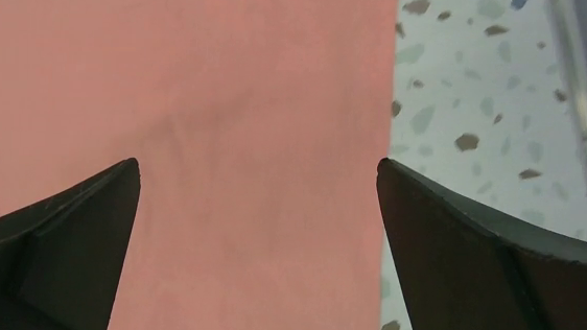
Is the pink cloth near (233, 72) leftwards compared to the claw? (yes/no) Yes.
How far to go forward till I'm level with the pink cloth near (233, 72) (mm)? 149
